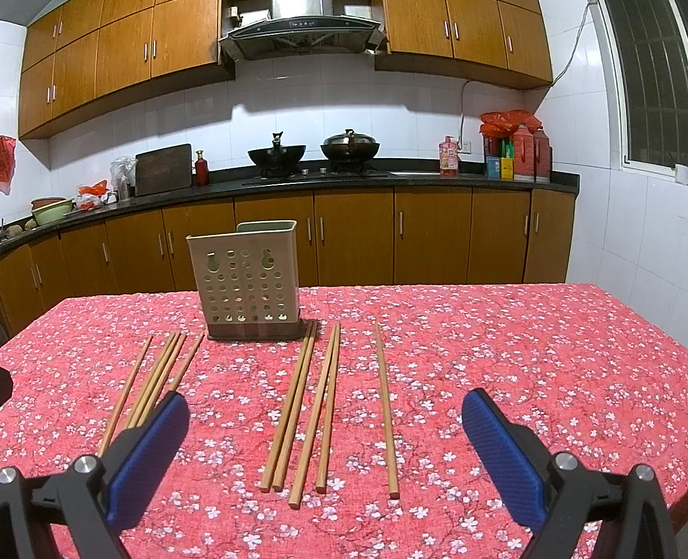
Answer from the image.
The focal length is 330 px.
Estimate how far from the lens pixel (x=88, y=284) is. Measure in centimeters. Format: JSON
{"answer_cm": 149.3}

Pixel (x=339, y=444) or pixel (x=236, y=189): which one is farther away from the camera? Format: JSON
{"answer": "pixel (x=236, y=189)"}

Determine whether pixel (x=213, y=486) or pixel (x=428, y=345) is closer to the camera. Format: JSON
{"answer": "pixel (x=213, y=486)"}

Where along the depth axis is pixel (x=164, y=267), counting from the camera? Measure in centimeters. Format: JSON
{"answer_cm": 152.2}

